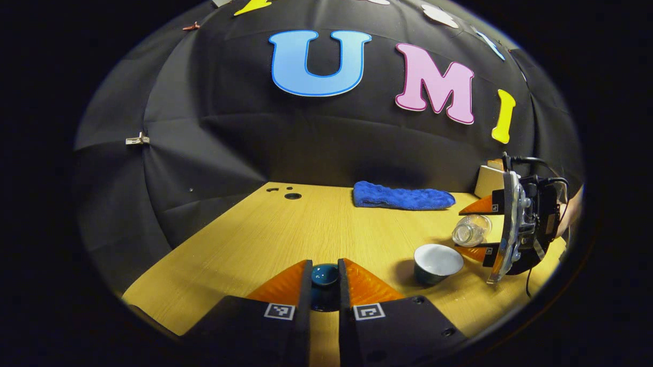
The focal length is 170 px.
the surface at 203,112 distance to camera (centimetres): 45.5
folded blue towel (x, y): 401,197
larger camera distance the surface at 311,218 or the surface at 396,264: surface at 311,218
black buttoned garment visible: no
